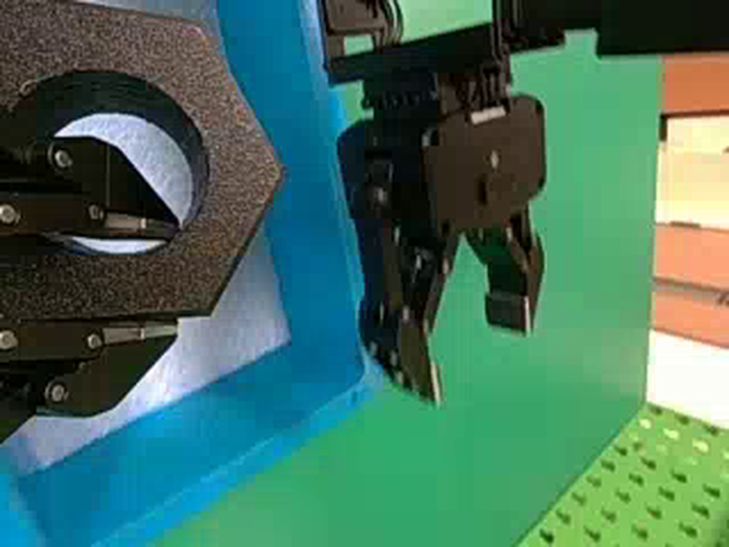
Q: what depth is the spot at <664, 454> at
(Unit: millimeters)
A: From the viewpoint of this photo, the spot at <664, 454> is 858 millimetres away.
Q: camera-to-spot at <723, 124> minus camera-to-spot at <520, 477>? (Unit: millimeters)
A: The front-to-back separation from the spot at <520, 477> back to the spot at <723, 124> is 1340 millimetres.
Q: How far does the spot at <463, 108> lie from the point of view of this shot? (Unit: millimeters)
A: The spot at <463, 108> lies at roughly 185 millimetres from the camera.
